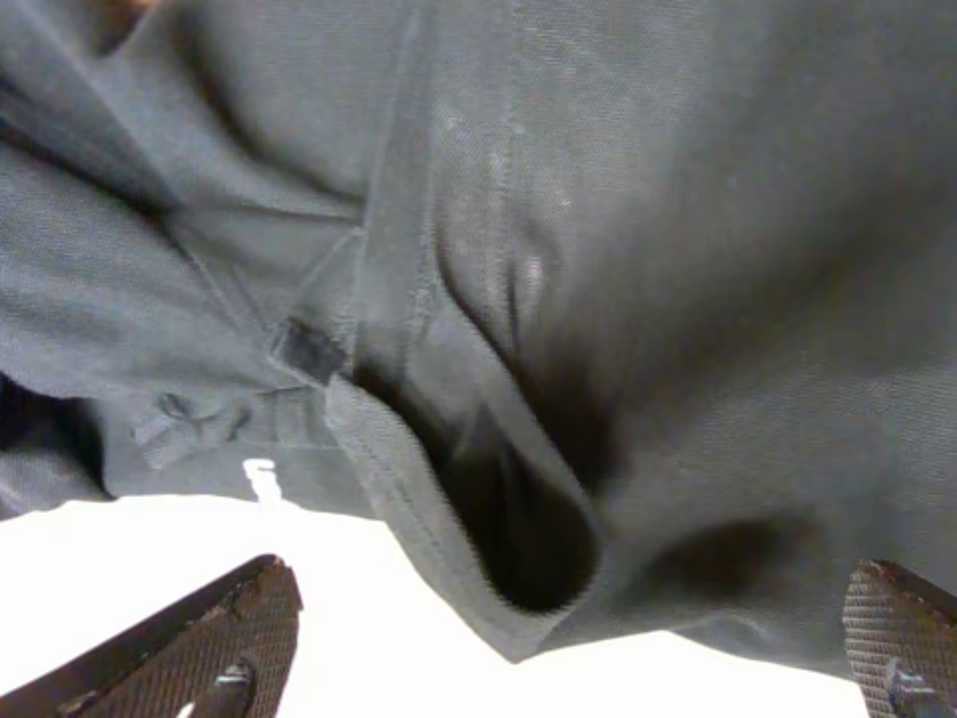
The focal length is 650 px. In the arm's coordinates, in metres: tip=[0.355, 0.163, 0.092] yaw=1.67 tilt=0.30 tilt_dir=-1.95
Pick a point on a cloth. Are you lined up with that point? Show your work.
Cloth: pixel (738, 395)
Where the gripper would land: (660, 388)
Gap right in the image ≈ 0.021 m
Gap up in the image ≈ 0.000 m
Image right, in the arm's axes = (cos(yaw), sin(yaw)) = (cos(1.67), sin(1.67)) = (-0.099, 0.995)
Image up, in the arm's axes = (-sin(yaw), cos(yaw)) = (-0.995, -0.099)
Move = gap right × image right + gap up × image up = 0.021 × (-0.099, 0.995) + 0.000 × (-0.995, -0.099) = (-0.002, 0.021) m
Target = tip + move = (0.355, 0.163) + (-0.002, 0.021) = (0.353, 0.184) m
Distance to move = √((-0.002)² + 0.021²) = 0.021 m
Lined up (within 0.02 m)? 0.021 ≥ 0.02, so no
